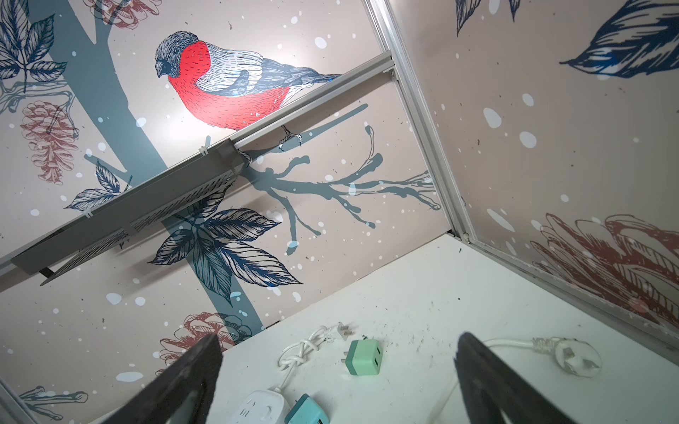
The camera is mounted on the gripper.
The true width of the green plug is 5.3 cm.
The green plug appears at a camera distance of 34.9 cm.
